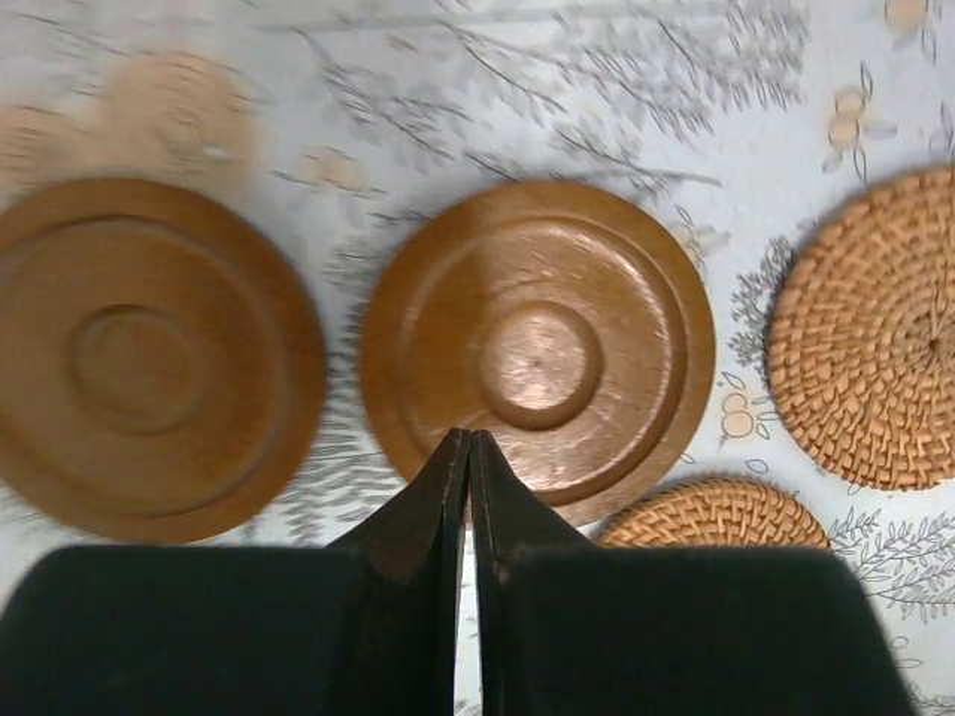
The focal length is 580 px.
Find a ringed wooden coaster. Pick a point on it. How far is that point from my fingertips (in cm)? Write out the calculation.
Where the fingertips would meet: pixel (466, 438), depth ≈ 14.9 cm
Ringed wooden coaster: pixel (542, 319), depth ≈ 17.5 cm
Forward = object depth - fingertip depth = 17.5 - 14.9 = 2.6 cm
Right of the fingertips ≈ 2.2 cm
Down from the fingertips ≈ -3.2 cm
Distance = sqrt(forward^2 + right^2 + down^2) = sqrt(2.6^2 + 2.2^2 + (-3.2)^2) = 4.7 cm
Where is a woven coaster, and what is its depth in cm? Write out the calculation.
Pixel: (863, 319)
Edge pixels: (861, 200), (861, 484)
Size in the image = 484 - 200 = 284 px
Actual size ≈ 9.4 cm
Distance from the camera = focal length * actual size / size in the image = 580 * 9.4 / 284 = 19.2 cm
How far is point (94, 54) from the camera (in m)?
0.155
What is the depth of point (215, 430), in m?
0.173
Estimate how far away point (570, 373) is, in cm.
18.0
